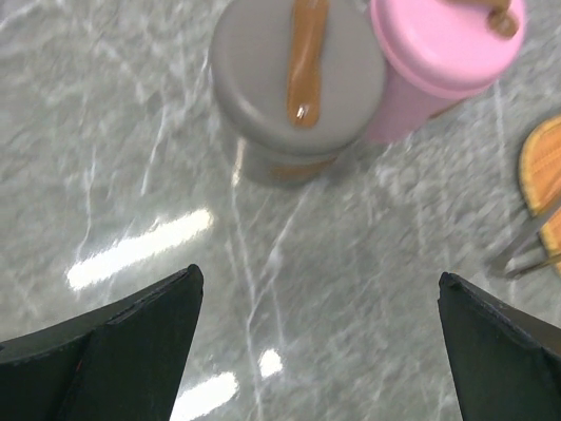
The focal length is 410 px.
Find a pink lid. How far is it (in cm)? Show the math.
Position in the image: (439, 42)
Endpoints: (447, 0), (447, 97)
Size in pixels = 97 - 0 = 97 px
Actual size ≈ 6.0 cm
Depth = focal length * actual size / size in pixels = 410 * 6.0 / 97 = 25.4 cm
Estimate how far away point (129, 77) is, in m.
0.37
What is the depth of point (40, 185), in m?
0.35
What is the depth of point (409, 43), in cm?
25.7
